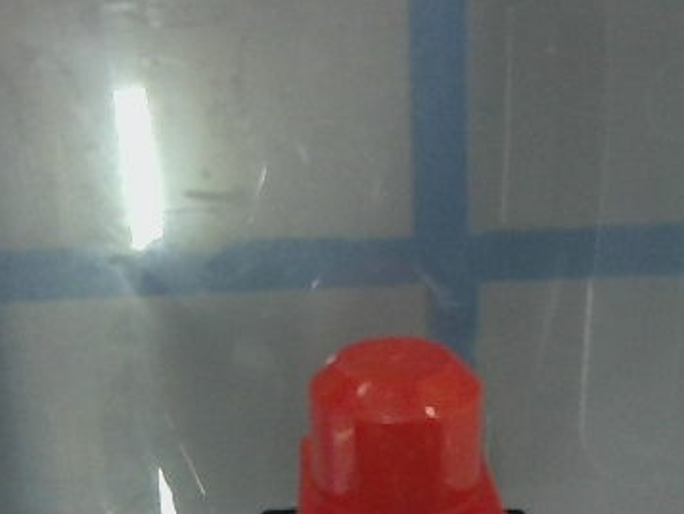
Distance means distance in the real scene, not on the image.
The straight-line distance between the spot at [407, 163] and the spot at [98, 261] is 6.2 centimetres.
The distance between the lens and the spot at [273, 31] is 16.0 centimetres.
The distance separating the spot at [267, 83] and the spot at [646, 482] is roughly 11.5 centimetres.
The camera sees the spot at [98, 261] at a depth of 17.1 centimetres.
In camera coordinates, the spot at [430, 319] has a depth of 17.7 centimetres.
